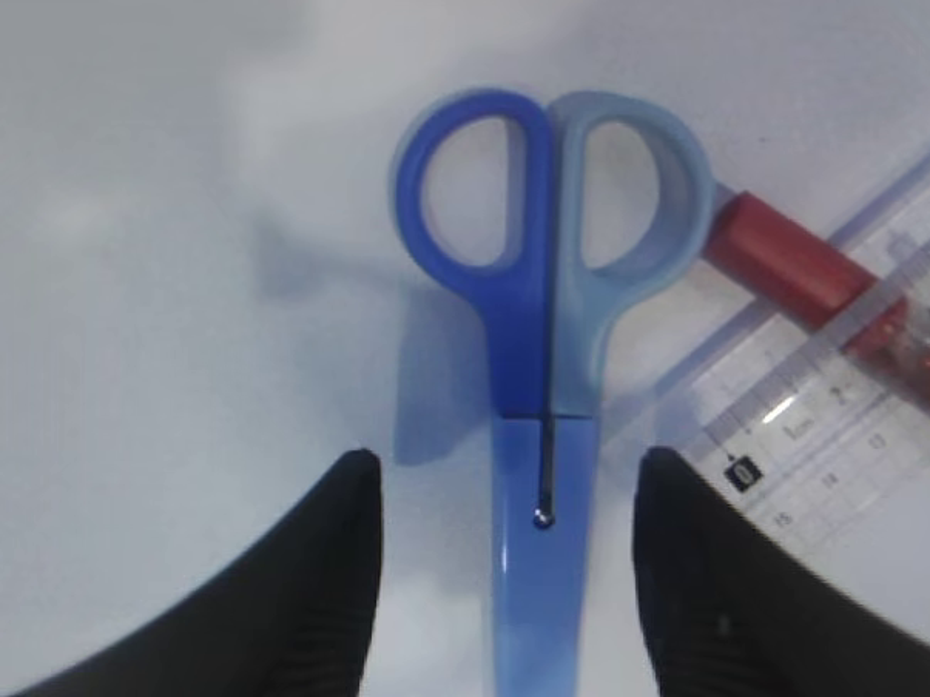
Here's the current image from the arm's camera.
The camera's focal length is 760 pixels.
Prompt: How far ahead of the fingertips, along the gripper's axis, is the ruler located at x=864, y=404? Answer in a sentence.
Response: Ignoring sideways offset, the ruler located at x=864, y=404 is ahead of the fingertips along the approach axis by 0.015 m.

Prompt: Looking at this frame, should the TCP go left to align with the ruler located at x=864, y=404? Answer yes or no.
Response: no

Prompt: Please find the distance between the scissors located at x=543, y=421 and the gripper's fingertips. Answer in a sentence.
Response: The scissors located at x=543, y=421 is located 0.015 m from the end effector's fingertips.

